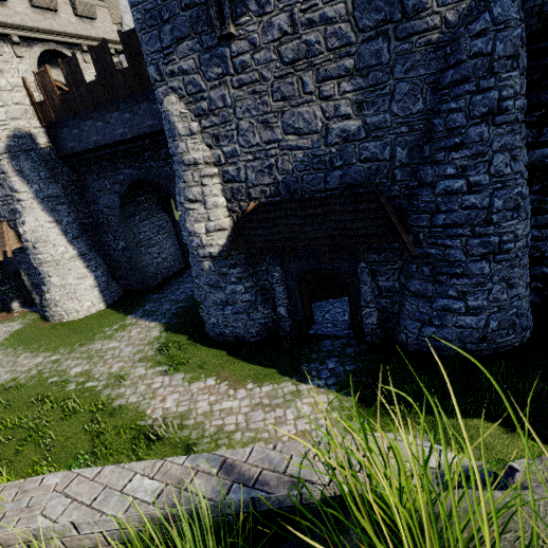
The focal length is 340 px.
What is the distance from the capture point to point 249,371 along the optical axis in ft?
38.7

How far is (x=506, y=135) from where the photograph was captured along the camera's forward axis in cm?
810

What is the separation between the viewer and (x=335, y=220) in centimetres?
1032

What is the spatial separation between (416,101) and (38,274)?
68.1 feet

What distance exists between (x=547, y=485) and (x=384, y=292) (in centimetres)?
965

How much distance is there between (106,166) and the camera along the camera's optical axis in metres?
18.2

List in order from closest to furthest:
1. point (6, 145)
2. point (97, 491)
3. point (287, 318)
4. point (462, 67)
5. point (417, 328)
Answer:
point (97, 491) → point (462, 67) → point (417, 328) → point (287, 318) → point (6, 145)

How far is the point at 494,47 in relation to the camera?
7.58m

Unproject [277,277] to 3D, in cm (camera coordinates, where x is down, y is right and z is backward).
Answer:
(16, 13, -1253)

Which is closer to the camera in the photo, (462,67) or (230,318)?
(462,67)

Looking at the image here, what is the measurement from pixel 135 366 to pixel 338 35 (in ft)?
42.7

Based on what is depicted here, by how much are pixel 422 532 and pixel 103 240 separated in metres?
22.6

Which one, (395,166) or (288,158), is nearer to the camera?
(395,166)

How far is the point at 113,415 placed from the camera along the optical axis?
434 inches

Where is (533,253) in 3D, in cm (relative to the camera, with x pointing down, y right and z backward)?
(-63, 812, -1072)

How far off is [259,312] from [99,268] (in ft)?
39.7

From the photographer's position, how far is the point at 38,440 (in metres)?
10.6

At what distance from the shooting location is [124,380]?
41.8 ft

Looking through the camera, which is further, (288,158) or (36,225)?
(36,225)

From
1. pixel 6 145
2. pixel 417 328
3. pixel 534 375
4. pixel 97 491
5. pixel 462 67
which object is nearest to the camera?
pixel 97 491

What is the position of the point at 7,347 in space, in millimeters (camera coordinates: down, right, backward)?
(3864, -13903, -17395)

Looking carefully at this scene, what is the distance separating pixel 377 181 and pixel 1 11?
63.2ft

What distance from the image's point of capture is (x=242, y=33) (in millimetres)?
9700
